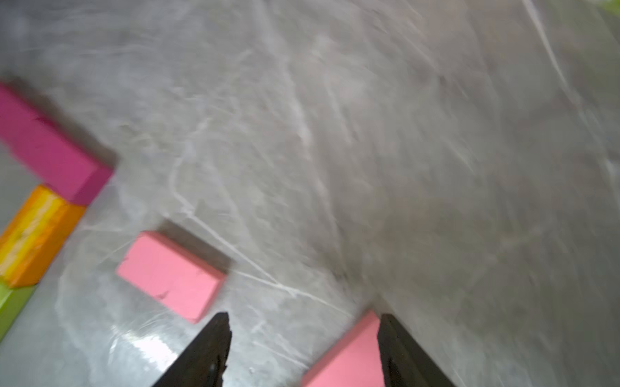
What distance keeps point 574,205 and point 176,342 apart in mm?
287

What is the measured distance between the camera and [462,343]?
15.3 centimetres

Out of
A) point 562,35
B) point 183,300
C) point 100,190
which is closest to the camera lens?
point 183,300

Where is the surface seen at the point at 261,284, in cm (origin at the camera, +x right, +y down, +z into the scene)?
(-3.3, 5.7, 15.7)

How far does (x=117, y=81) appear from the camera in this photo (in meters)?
0.181

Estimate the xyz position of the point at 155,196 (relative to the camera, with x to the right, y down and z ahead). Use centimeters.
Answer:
(-11.2, 0.2, 16.7)

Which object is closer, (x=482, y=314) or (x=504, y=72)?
(x=482, y=314)

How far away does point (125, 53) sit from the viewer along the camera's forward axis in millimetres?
185

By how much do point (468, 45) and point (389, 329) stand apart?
0.689 feet

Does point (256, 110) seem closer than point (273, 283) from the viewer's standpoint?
No

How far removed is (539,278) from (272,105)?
0.218 metres

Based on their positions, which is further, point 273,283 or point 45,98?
point 45,98

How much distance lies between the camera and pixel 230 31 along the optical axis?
0.189 m

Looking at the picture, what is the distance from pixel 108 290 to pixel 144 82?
0.146 m

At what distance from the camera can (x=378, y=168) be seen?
0.171 m

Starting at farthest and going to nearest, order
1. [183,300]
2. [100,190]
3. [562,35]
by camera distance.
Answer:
1. [562,35]
2. [100,190]
3. [183,300]

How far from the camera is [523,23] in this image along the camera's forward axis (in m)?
0.193

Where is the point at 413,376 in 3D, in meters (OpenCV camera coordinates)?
(0.030, 0.049, 0.068)

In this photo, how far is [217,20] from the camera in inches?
7.51

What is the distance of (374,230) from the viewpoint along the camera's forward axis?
163 mm

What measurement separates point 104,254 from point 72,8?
0.642 feet

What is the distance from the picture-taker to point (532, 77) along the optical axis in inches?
7.27

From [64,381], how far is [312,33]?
0.942 ft
